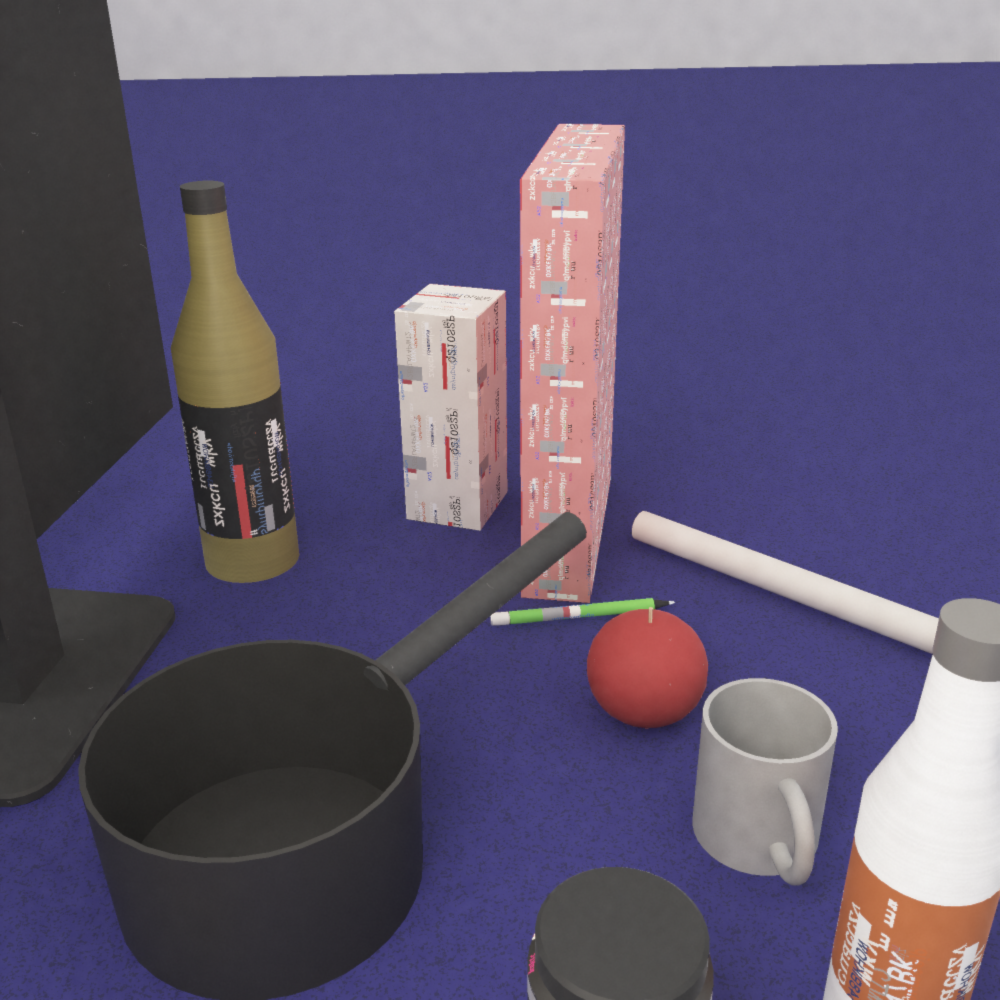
- How much deeper does the box at x=569, y=342 sit in the image than the mug at x=762, y=788?
- 171 millimetres
- Tell me how far into the scene the pot at x=272, y=786 sits, measured from the camera.
- 659 millimetres
- What's the z-distance of the bottle at x=929, y=832 from the camera?
- 427 millimetres
- Depth-wise, the spot at pixel x=656, y=391 or the spot at pixel x=629, y=988: which comes first?
- The spot at pixel x=629, y=988
- Say how far the bottle at x=929, y=832 is from the mug at x=762, y=788.
- 149 millimetres
- Can you measure the box at x=569, y=342 to the spot at pixel x=656, y=391?
- 482 millimetres
